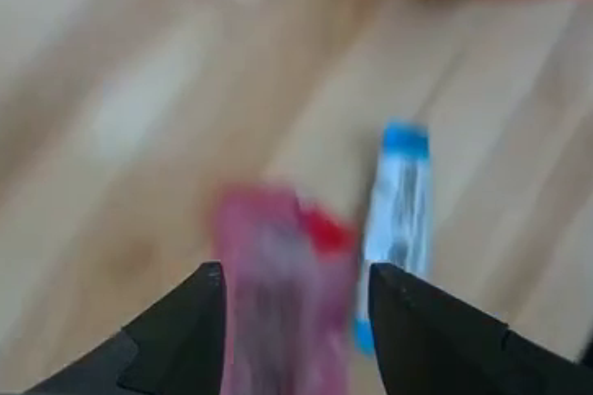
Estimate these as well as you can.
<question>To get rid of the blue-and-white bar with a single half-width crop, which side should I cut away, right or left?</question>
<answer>right</answer>
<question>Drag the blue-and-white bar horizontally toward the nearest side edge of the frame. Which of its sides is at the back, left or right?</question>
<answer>left</answer>
